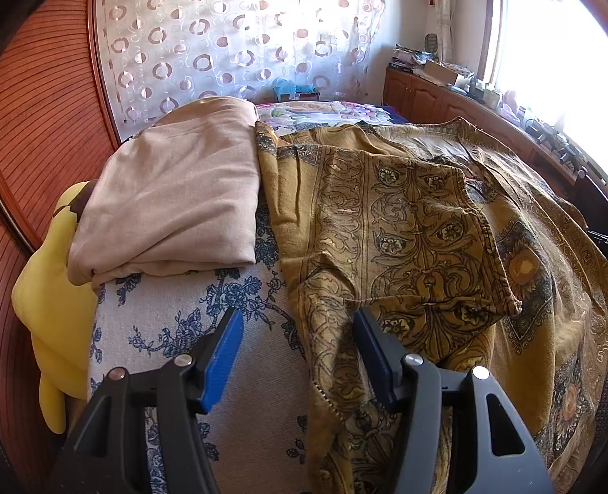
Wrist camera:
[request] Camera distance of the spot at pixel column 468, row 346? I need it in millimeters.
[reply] 96 millimeters
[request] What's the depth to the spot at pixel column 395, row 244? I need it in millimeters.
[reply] 161 millimeters
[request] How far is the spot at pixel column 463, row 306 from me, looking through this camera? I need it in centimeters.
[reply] 11.2 centimeters
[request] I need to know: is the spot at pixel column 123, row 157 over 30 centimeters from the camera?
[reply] no
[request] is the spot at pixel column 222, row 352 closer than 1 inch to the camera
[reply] no
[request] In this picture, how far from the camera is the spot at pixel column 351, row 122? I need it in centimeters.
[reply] 104.6 centimeters
